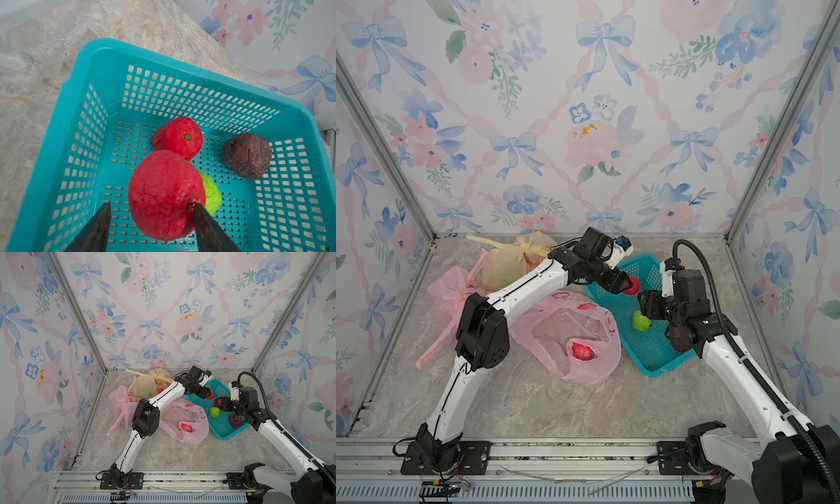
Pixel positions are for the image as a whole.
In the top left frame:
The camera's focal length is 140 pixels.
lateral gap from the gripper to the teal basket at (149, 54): Left 4 mm.
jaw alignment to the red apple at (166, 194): Right 8 mm, up 14 mm.
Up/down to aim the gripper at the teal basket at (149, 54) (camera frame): Up.
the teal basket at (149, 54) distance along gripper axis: 120 mm.
